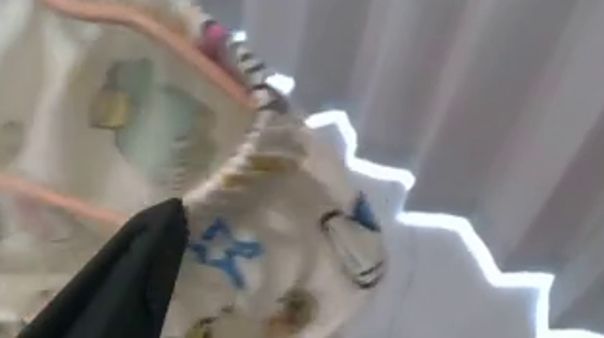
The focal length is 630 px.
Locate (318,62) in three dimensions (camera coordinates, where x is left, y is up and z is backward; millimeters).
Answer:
(-43, 266, -1602)

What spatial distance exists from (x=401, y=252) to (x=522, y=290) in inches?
10.94

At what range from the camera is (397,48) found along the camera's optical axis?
54.89 inches

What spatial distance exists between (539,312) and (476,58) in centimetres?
55.1

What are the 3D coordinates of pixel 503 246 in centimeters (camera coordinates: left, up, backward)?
(-45.3, -17.5, -136.5)

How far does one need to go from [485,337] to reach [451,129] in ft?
1.52

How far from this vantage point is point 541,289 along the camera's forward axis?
130.4 cm

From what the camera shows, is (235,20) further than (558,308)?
Yes

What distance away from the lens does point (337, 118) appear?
1598 mm

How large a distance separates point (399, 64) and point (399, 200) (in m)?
0.31

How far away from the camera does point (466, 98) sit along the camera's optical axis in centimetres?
131.1

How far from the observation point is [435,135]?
1.43 m

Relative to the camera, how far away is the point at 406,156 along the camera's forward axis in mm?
1501

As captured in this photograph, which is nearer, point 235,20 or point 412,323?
point 412,323

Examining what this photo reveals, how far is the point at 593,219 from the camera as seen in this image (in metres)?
1.26

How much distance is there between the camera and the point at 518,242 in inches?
54.06

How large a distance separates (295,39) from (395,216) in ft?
1.74

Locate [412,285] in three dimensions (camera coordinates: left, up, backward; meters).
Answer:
(-0.232, -0.245, -1.290)

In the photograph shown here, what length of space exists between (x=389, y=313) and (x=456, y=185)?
0.38 metres

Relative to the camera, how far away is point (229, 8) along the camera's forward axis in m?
1.71
